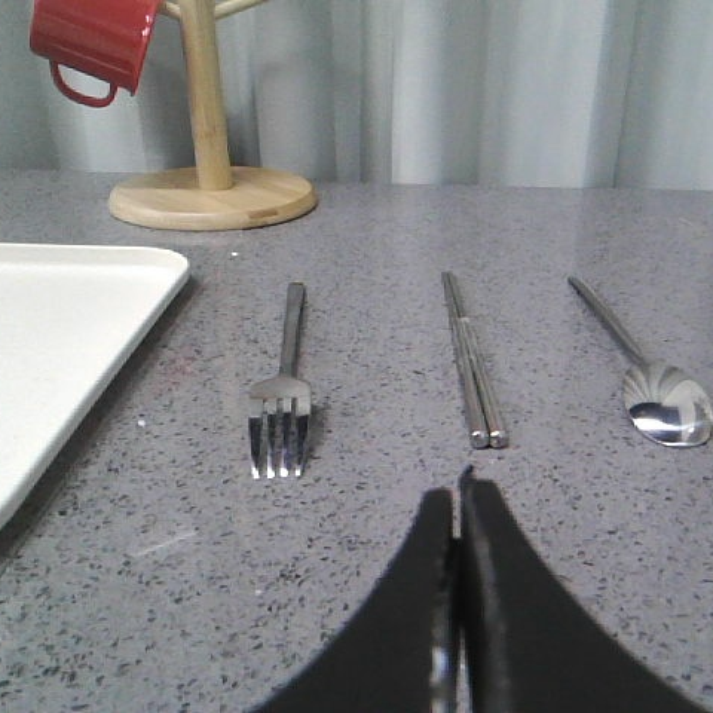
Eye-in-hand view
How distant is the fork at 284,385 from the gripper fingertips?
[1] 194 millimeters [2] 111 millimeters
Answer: [1] 194 millimeters
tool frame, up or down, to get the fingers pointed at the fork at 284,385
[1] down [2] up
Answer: [1] down
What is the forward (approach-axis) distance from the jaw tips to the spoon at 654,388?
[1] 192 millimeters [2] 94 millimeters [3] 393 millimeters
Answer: [1] 192 millimeters
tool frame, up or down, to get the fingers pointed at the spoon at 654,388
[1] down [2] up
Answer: [1] down
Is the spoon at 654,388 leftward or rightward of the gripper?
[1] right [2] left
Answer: [1] right
